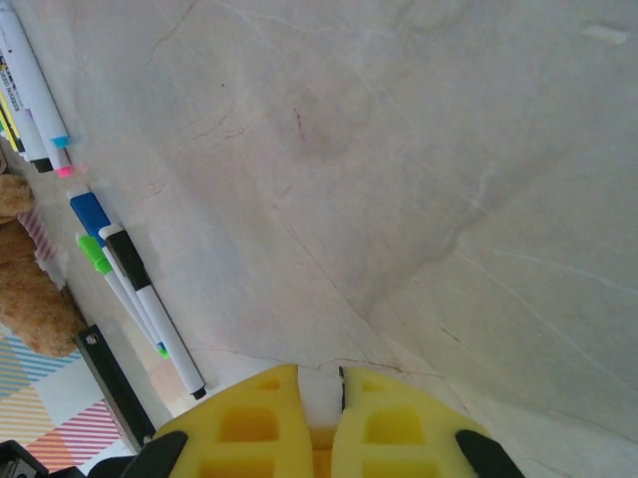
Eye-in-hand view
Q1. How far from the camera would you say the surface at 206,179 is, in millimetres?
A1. 139 mm.

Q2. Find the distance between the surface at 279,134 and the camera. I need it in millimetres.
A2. 104 mm.

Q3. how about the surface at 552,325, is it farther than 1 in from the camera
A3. Yep.

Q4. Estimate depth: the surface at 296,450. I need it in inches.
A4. 2 in.

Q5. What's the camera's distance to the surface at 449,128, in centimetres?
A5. 7 cm.

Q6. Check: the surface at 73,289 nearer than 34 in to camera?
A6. Yep.

